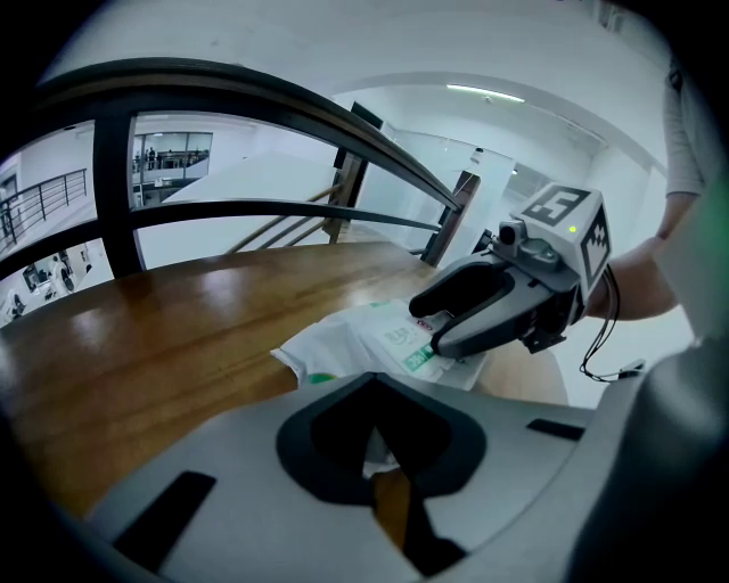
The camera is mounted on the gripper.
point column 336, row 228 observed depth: 2.33 m.
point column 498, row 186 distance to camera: 2.17 m.
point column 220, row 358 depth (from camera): 0.11 m.
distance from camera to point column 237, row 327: 0.14 m.
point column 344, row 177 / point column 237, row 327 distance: 2.27 m.
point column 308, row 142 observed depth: 2.43 m.
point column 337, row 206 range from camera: 0.46 m.
